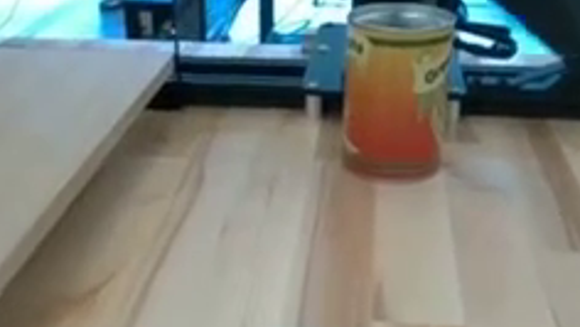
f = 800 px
The orange can at (399, 89) has a width of 7 cm.
From where the picture was taken, the orange can at (399, 89) is about 49 cm away.
The object referred to as the orange can at (399, 89) is roughly 11 cm long.
